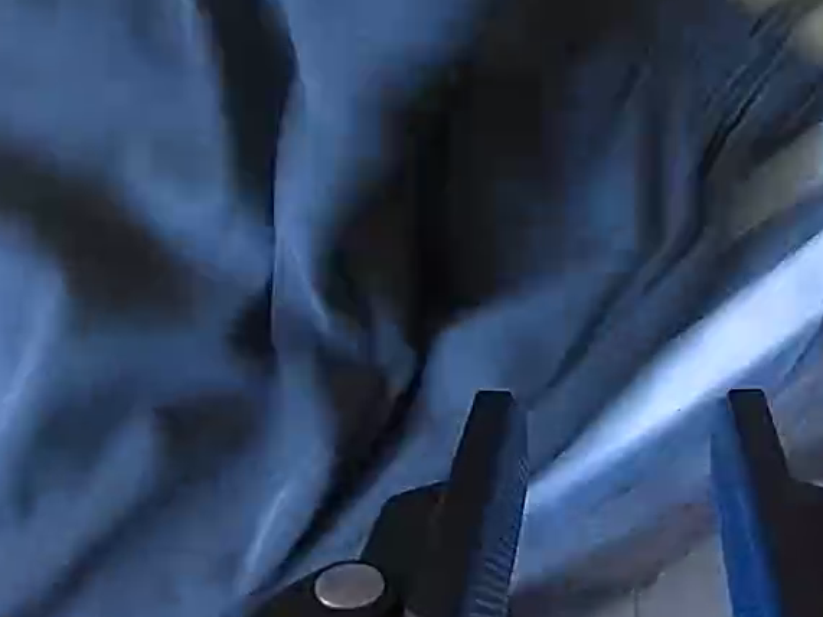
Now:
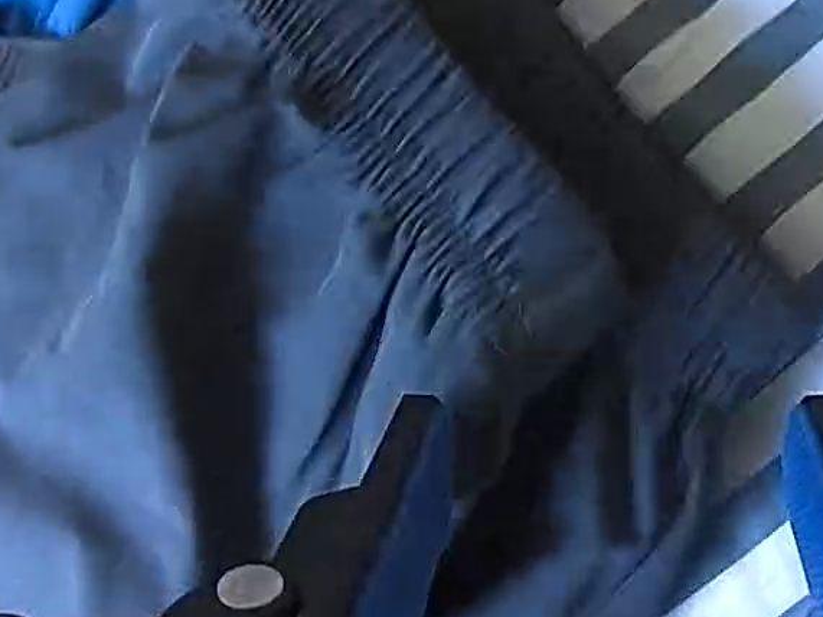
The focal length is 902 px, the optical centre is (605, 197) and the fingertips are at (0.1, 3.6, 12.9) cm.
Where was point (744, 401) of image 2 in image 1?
[752, 165]
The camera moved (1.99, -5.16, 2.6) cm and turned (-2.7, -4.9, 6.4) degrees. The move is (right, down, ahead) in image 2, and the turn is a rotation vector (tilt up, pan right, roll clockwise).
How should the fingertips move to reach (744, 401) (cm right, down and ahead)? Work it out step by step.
In image 1: (752, 165)
Lens distortion: small
Without the rotation = (752, 165) rotated by (2.7, 4.9, -6.4) degrees = (826, 101)
Disparity in y = 101 - 401 = -300 px
Pixels from centre = 101 - 197 = -96 px
Depth = (focal length * move down - pixels from centre * move ahead) / disparity = (902 * (-5.16) - (-96) * 2.6) / (-300) = (-4654.32 - (-249.6)) / (-300) = -4404.72 / (-300) = 14.7 cm
Right of the camera = (x - centre x) * depth / focal length = (744 - 605) * 14.7 / 902 = 2.3 cm
Down from the camera = (y - centre y) * depth / focal length = (401 - 197) * 14.7 / 902 = 3.3 cm
Offset = (right, down, depth) - fingertips = (2.3, 3.3, 14.7) - (0.1, 3.6, 12.9) = (2.2, -0.3, 1.8) cm
Would closing now pinch that exact spot? no
